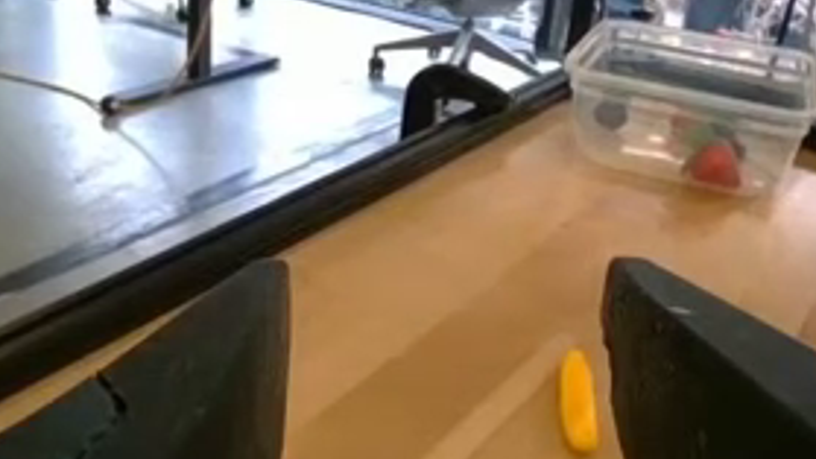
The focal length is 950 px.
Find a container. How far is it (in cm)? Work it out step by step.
Position in the image: (697, 106)
Endpoints: (573, 86), (809, 129)
Span in the image = √((809 − 573)² + (129 − 86)²) = 240 px
True span ≈ 14.7 cm
Distance from the camera = focal length × true span ÷ span in the image = 950 × 14.7 ÷ 240 = 58.2 cm
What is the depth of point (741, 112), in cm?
59.6
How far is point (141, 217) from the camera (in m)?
2.360
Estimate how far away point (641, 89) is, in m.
0.608
